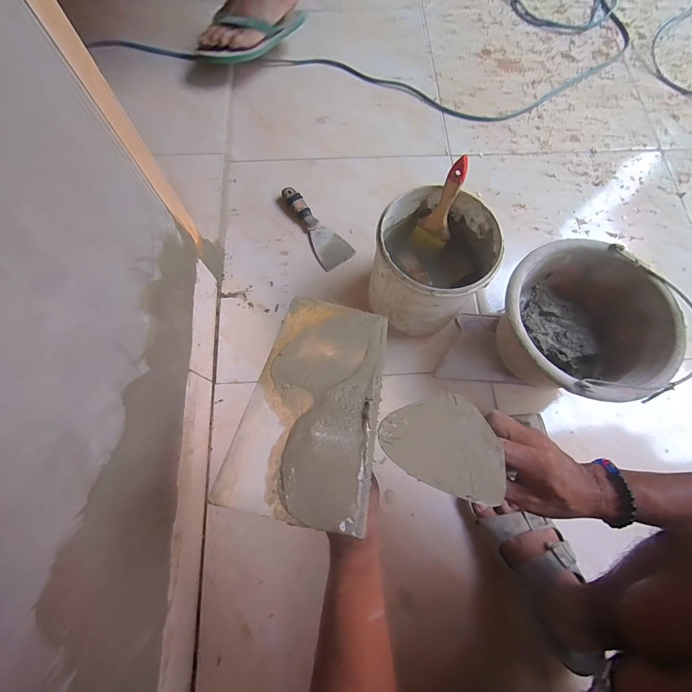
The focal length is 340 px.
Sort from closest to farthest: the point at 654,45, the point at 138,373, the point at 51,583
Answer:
the point at 51,583 → the point at 138,373 → the point at 654,45

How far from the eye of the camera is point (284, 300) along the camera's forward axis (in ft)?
2.127

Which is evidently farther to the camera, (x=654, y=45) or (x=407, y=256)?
(x=654, y=45)

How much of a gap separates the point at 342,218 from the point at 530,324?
1.361 ft

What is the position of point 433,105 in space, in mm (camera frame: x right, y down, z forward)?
(203, -557, 789)

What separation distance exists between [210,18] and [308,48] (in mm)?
219

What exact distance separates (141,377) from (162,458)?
4.28 inches

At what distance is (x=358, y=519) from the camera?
0.655 ft

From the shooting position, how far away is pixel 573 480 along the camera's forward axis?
32.1 centimetres

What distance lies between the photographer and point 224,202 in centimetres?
70.2

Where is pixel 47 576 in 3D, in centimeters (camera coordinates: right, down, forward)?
(-22.6, 17.4, 25.9)

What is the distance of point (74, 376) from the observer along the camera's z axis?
0.293 metres

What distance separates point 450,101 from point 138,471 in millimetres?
944

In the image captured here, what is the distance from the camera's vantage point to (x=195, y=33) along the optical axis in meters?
0.760

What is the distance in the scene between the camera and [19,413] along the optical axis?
0.241 metres

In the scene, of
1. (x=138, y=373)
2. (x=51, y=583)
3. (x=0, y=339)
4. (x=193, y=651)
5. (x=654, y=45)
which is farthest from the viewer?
(x=654, y=45)

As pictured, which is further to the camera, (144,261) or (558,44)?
(558,44)

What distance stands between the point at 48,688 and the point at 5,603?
8.7cm

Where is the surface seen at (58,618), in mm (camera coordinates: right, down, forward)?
(-224, 212, 266)

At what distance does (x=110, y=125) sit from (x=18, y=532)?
1.235 feet

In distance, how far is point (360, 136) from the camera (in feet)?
2.506

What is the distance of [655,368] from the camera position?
0.485 meters

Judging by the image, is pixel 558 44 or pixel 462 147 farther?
pixel 558 44
